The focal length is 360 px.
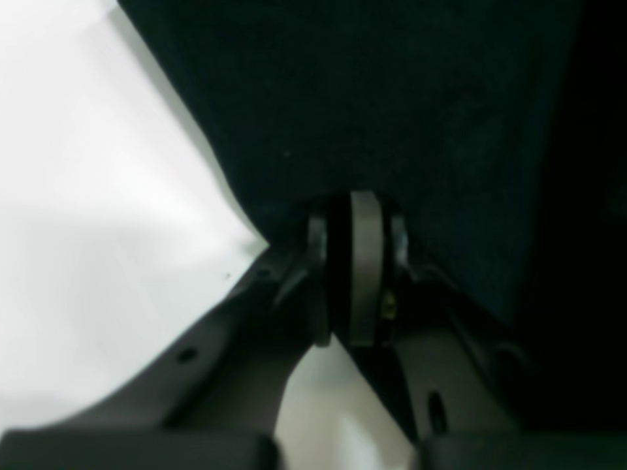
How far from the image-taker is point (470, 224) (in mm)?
122

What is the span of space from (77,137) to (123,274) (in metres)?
0.049

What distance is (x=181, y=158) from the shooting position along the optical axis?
0.128 metres

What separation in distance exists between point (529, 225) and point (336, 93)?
85 mm

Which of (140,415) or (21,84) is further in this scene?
(21,84)

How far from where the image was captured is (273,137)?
0.125m

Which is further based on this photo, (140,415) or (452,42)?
(452,42)

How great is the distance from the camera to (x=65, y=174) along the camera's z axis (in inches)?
5.08

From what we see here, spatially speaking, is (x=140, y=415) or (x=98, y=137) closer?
(x=140, y=415)

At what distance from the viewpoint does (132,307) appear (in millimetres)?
126

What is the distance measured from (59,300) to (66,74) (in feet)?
0.251

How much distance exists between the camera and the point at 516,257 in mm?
121

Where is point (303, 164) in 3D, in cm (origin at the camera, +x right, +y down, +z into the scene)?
(-0.3, -2.4, 12.4)

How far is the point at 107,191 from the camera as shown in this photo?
12.9cm

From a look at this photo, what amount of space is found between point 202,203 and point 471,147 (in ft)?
0.319

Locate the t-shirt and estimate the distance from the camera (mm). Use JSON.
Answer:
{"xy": [417, 97], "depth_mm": 125}

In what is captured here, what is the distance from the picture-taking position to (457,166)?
0.406ft

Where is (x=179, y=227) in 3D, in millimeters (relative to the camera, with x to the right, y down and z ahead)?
(-45, -2, 127)
